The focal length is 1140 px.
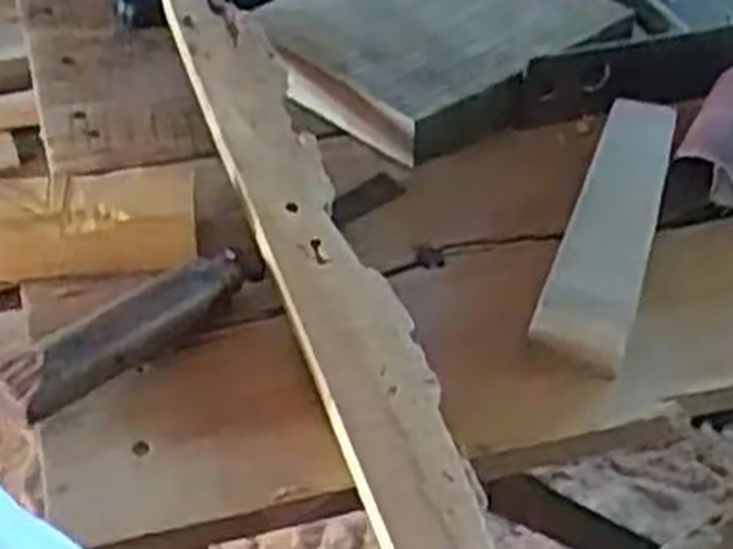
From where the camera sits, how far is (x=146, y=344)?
0.543 metres

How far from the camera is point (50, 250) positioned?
23.01 inches

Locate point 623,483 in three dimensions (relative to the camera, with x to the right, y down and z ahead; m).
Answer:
(0.328, 0.267, 1.457)

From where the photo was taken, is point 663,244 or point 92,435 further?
point 663,244

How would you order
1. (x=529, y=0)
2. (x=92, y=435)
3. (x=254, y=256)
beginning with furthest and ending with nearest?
(x=529, y=0)
(x=254, y=256)
(x=92, y=435)

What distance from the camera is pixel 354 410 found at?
508 mm

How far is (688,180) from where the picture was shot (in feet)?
2.049

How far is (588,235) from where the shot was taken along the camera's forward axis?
574 mm

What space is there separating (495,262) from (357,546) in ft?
2.399

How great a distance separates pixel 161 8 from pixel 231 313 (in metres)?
0.304

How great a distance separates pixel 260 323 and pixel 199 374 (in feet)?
0.138

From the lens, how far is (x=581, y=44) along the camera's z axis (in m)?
0.694

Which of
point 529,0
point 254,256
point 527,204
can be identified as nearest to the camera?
point 254,256

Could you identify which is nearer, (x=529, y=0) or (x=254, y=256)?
(x=254, y=256)

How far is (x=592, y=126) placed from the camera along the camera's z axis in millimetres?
690

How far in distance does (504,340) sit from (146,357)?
0.174 m

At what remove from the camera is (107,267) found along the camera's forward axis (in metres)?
0.589

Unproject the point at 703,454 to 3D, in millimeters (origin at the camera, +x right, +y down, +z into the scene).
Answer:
(427, 229, 1446)

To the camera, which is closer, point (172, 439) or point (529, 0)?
point (172, 439)

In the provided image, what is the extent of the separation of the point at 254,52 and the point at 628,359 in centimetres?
29.2

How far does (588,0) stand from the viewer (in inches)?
29.21

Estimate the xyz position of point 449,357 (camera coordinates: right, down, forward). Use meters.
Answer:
(0.041, 0.041, 0.557)

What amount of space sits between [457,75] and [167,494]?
32.4 centimetres
